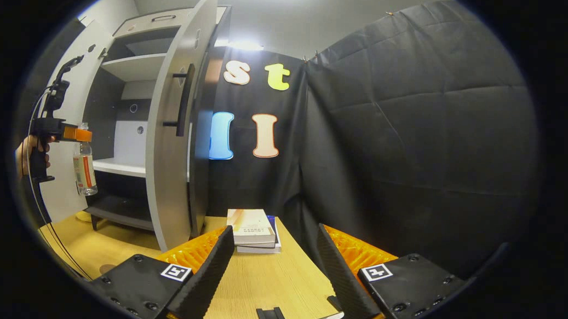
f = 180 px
Prompt: From this vantage point, how far off is the spot at pixel (195, 233)?
Response: 18.4 in.

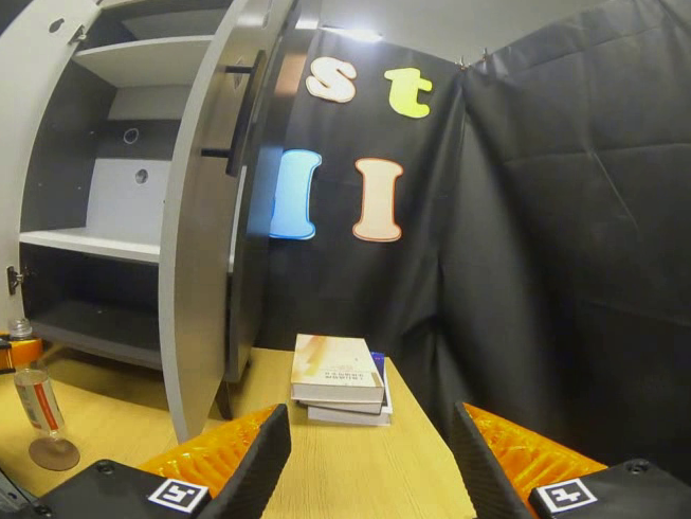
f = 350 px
Prompt: From this vantage point, how far off is the wooden table at (348, 481)?
Response: 16.3 in.

